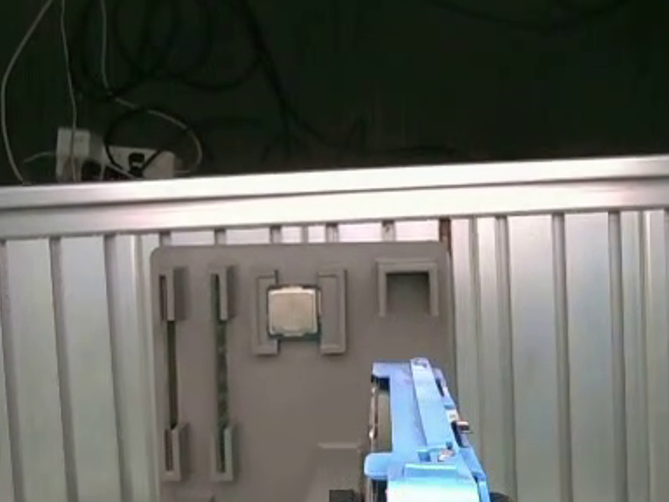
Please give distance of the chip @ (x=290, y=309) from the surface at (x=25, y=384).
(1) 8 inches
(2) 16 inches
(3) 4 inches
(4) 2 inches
1
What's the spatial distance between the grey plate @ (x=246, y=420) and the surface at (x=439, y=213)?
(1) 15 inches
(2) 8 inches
2
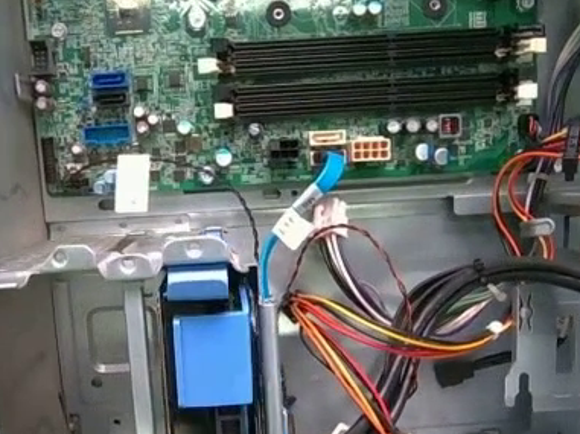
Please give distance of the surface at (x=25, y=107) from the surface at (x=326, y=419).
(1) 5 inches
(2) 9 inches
2
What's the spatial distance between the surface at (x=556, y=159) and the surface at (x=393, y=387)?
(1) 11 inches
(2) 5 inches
2
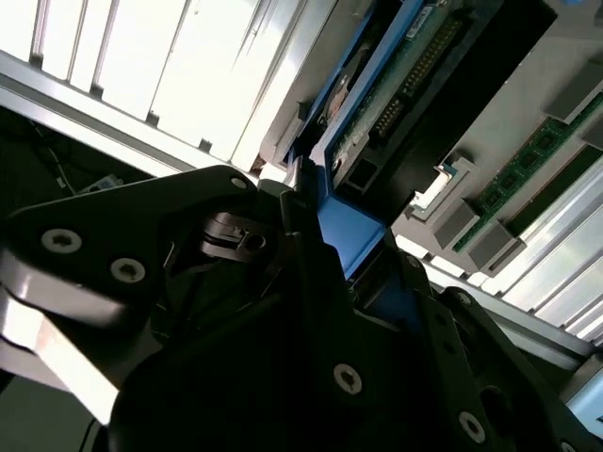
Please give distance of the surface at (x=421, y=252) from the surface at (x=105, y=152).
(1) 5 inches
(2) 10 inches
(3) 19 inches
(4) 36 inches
2
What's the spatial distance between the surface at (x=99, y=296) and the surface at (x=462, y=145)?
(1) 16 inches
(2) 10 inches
2
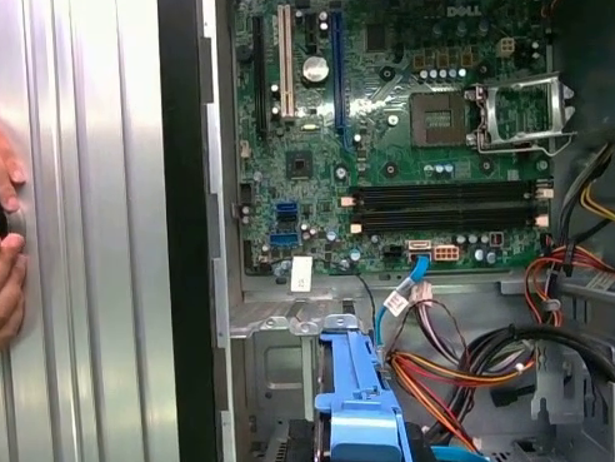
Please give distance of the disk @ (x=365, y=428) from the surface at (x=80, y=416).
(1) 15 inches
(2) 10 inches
1
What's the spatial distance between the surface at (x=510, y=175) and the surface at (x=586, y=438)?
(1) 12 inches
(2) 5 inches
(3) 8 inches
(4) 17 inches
3
